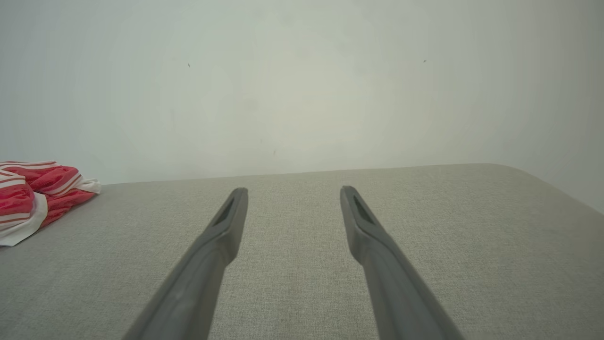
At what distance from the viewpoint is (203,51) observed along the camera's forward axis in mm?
554

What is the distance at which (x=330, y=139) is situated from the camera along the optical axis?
61.0 cm

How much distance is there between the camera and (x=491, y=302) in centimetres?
19.4

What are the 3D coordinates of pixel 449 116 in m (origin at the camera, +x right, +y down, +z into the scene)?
(0.363, -0.132, 0.557)

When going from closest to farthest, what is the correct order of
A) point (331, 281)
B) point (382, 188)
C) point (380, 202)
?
point (331, 281), point (380, 202), point (382, 188)

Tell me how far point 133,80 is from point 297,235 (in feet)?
2.052

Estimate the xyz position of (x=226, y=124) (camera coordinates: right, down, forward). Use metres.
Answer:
(-0.200, -0.124, 0.622)

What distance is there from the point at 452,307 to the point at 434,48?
20.63 inches

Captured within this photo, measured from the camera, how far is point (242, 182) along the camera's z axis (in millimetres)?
453

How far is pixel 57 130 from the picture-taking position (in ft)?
2.242

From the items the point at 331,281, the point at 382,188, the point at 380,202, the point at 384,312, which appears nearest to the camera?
the point at 384,312

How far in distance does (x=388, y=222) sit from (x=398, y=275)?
0.251 meters

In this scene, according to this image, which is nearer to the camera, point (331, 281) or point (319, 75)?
point (331, 281)

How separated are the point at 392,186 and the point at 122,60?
0.716 meters

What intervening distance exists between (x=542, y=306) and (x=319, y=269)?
0.646 feet

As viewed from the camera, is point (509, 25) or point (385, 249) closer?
point (385, 249)

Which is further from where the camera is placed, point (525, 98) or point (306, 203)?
point (525, 98)

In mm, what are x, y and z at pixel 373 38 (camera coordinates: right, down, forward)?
(162, -295, 509)

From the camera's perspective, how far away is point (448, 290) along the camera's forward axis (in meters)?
0.209

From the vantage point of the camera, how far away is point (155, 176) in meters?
0.709

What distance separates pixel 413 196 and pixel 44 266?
0.519 meters

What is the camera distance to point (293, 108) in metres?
0.587

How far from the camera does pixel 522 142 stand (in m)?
0.561
